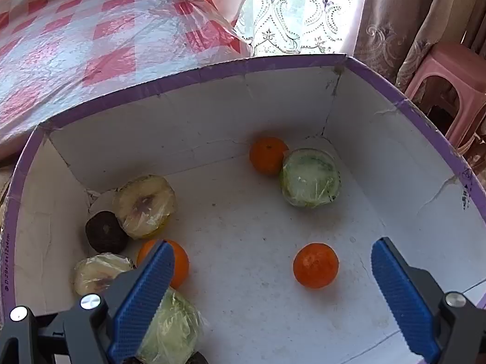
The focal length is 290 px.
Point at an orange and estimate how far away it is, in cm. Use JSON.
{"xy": [315, 263], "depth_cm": 21.6}
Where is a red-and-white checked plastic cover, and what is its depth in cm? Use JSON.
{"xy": [125, 0], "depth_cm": 35.7}
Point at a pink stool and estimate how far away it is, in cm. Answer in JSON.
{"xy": [471, 75], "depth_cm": 76.0}
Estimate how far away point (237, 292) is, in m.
0.227
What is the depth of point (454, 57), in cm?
80.7
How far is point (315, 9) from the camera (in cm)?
97.5
